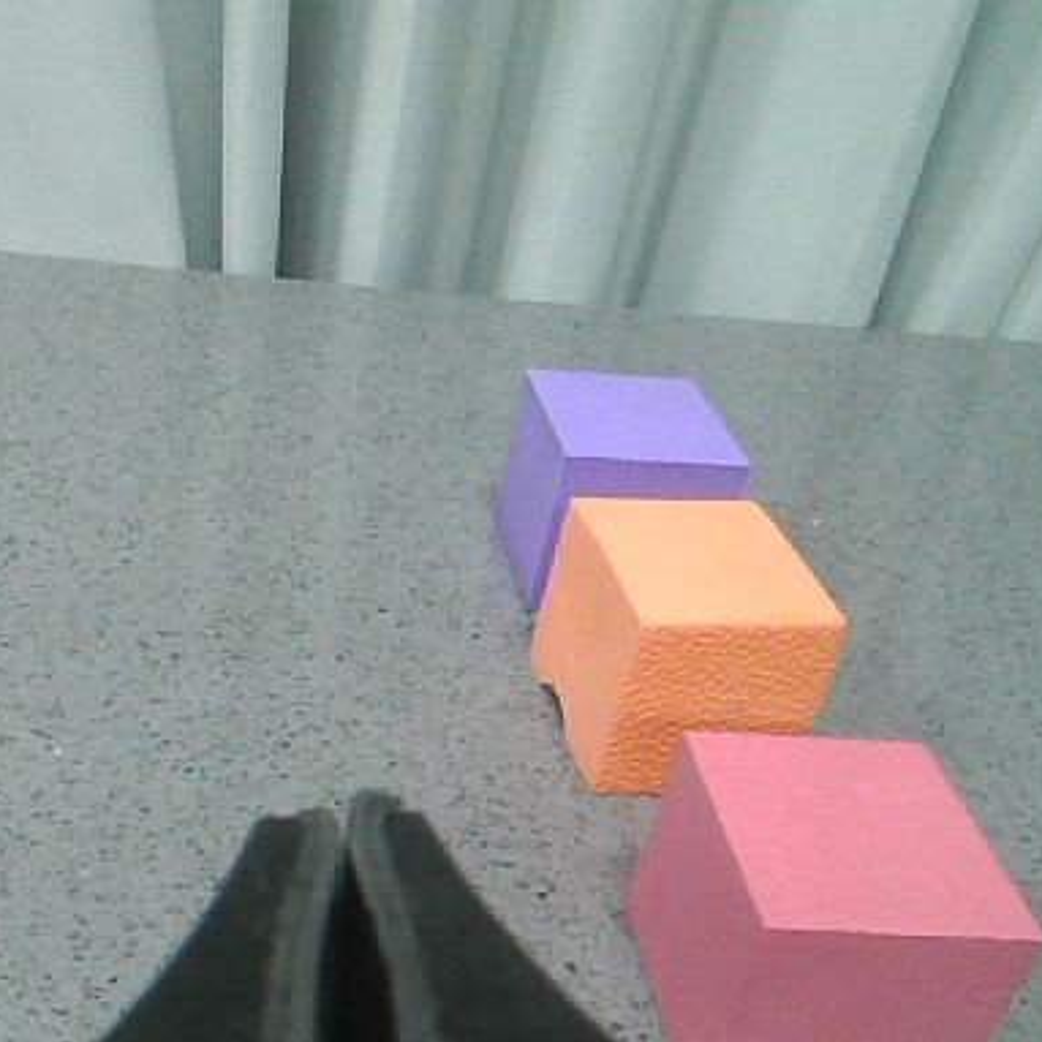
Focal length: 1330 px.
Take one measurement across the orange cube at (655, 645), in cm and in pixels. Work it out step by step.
True size ~ 9.1 cm
Endpoints: (534, 643), (839, 650)
Size in the image = sqrt((839 - 534)**2 + (650 - 643)**2) = 305 px
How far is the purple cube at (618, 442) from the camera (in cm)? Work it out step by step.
True size ~ 8.0 cm
Endpoints: (499, 509), (704, 395)
Size in the image = sqrt((704 - 499)**2 + (509 - 395)**2) = 235 px
Distance from the camera = focal length * true size / size in the image = 1330 * 8.0 / 235 = 45.3 cm
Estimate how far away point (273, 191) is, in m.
0.644
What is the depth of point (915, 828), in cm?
29.0
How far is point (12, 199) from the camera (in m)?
0.631
